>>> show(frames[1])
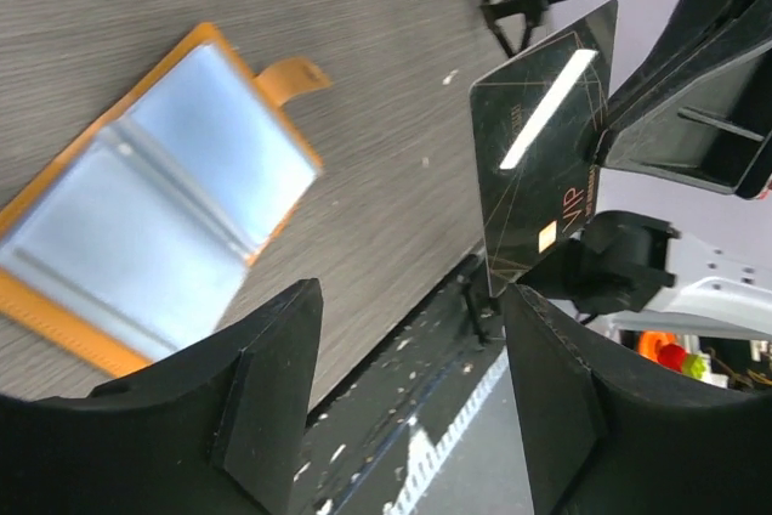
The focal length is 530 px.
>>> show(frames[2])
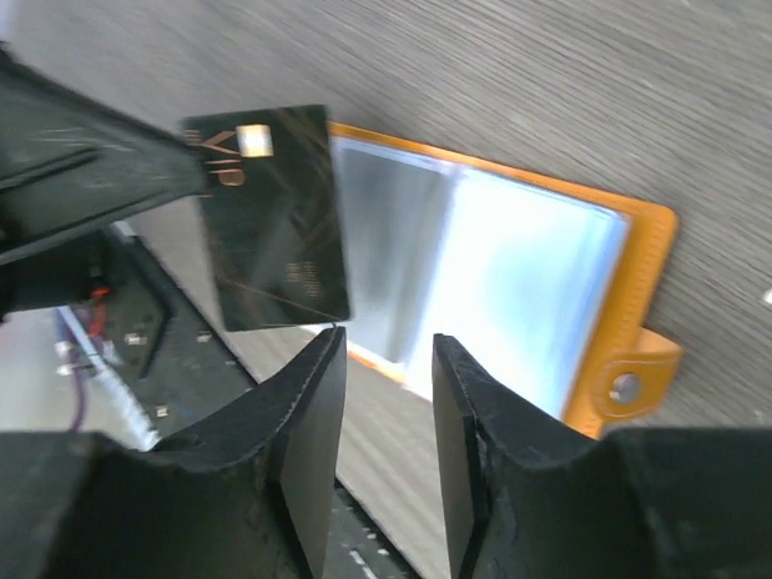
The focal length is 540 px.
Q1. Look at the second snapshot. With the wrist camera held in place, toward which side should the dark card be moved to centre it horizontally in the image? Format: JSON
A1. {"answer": "right"}

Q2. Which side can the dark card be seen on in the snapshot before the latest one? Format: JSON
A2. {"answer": "right"}

